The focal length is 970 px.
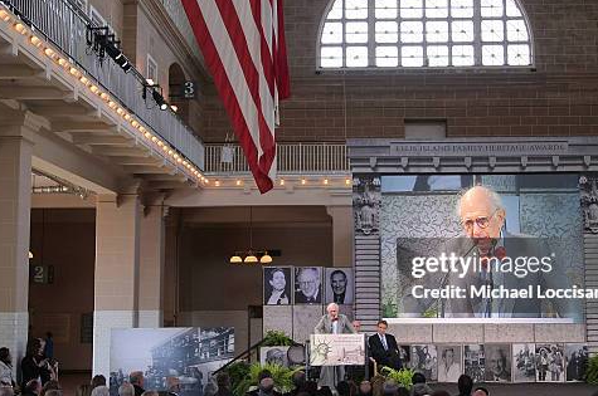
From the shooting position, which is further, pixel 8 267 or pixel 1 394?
pixel 8 267

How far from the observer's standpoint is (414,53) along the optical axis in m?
33.4

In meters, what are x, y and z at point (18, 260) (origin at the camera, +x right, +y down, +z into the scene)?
(-4.49, 1.01, 15.62)

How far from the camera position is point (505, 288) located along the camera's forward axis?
69.7 ft

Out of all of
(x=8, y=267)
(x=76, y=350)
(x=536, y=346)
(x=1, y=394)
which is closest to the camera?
(x=1, y=394)

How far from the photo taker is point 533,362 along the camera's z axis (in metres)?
20.8

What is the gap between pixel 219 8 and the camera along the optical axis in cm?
631

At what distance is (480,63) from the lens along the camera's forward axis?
3314 cm

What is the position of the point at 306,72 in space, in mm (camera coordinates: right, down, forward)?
(260, -4328, 33190)

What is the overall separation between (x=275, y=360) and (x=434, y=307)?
13.9 feet

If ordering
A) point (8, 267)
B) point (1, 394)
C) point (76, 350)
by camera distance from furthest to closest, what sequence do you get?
point (76, 350)
point (8, 267)
point (1, 394)

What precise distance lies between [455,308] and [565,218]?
322 cm

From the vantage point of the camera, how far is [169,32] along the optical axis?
27.3m

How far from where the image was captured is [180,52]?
1144 inches

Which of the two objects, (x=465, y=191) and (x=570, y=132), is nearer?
(x=465, y=191)

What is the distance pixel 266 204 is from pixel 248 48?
18.2 metres

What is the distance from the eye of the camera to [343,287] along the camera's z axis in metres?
24.0

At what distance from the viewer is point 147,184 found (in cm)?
2457

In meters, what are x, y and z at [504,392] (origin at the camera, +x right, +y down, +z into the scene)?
(3.83, 3.64, 17.96)

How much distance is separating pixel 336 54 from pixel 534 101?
6971mm

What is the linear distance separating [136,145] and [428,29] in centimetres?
1723

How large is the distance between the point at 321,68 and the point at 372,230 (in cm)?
1273

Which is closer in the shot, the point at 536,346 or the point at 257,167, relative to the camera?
the point at 257,167
